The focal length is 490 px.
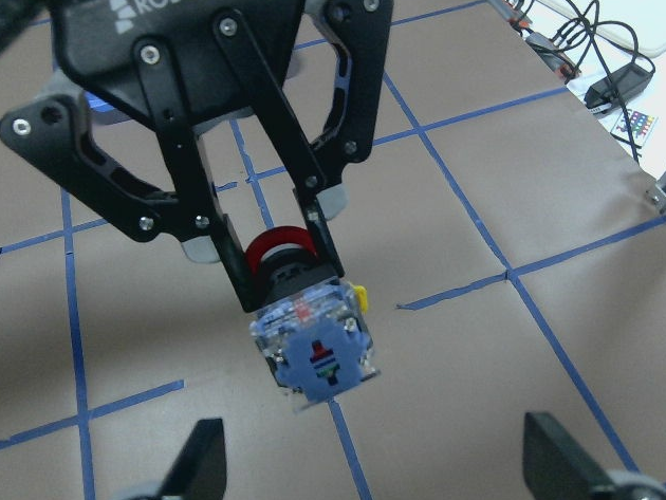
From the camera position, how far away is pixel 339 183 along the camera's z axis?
0.620ft

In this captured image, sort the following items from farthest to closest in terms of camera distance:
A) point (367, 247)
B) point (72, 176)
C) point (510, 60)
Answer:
point (510, 60), point (367, 247), point (72, 176)

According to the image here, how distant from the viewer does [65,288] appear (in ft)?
1.863

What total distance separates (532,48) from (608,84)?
13.2 centimetres

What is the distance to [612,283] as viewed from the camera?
0.541m

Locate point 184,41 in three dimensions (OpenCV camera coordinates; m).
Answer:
(-0.047, -0.066, 0.156)

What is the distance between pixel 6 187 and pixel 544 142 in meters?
0.720

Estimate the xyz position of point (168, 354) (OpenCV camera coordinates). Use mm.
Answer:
(-173, 110, 518)

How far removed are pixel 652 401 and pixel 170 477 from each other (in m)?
0.508

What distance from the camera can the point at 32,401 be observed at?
49.8 centimetres

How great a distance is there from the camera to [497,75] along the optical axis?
730 mm

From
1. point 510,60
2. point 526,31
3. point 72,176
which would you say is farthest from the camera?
point 526,31

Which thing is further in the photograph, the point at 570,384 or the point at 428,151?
the point at 428,151

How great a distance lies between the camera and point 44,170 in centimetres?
16.5

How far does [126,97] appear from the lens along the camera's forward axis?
15.9cm

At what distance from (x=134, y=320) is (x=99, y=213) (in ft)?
1.312

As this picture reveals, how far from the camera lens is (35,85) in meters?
0.763

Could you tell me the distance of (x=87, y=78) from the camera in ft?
0.507

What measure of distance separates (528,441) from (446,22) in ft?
2.620

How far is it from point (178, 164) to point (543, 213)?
524mm

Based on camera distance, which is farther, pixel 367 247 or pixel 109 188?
pixel 367 247

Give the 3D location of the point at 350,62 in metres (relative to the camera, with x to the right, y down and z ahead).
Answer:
(0.006, -0.066, 0.173)

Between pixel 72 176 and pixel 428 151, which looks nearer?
pixel 72 176
